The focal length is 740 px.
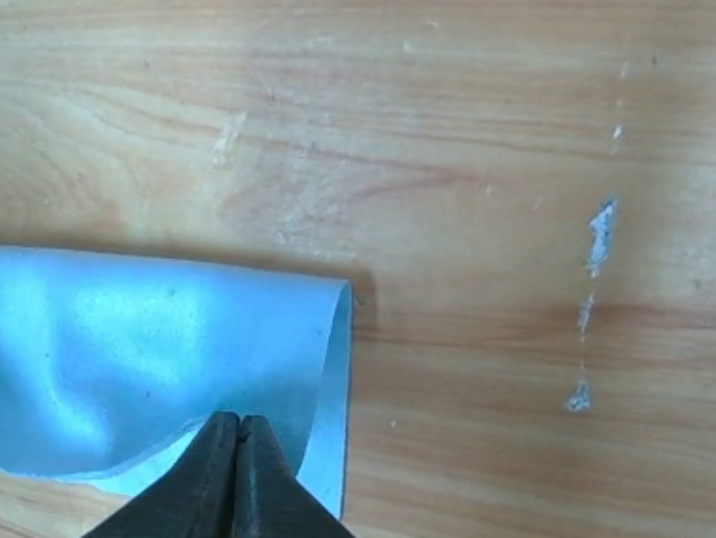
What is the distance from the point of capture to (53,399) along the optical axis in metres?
0.171

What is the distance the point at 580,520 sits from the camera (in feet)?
0.510

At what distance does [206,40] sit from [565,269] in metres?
0.085

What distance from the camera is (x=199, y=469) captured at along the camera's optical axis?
106mm

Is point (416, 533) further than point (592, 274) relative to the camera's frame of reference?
Yes

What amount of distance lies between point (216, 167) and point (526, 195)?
65 millimetres

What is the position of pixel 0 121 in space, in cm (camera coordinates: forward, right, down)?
(17.5, -8.8, -3.6)

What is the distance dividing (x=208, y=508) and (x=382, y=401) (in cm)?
7.6

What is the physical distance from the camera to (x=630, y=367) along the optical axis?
145mm

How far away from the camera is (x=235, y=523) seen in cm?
9.1

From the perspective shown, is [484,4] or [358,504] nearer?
[484,4]

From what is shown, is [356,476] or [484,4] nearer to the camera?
[484,4]

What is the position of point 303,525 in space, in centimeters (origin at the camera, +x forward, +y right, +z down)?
(8.6, -0.7, 3.1)

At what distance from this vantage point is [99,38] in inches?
6.35

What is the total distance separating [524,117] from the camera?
0.461 feet

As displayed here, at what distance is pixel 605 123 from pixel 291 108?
0.059 meters

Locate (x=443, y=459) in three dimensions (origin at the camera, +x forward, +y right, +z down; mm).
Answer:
(161, 18, 42)

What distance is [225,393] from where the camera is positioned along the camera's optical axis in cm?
15.7

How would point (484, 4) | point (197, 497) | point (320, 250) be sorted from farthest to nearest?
point (320, 250)
point (484, 4)
point (197, 497)

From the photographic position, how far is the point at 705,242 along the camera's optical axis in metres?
0.137

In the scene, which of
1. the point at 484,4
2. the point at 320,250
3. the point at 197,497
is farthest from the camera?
the point at 320,250

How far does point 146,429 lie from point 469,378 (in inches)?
2.94

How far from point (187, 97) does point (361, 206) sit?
45 mm
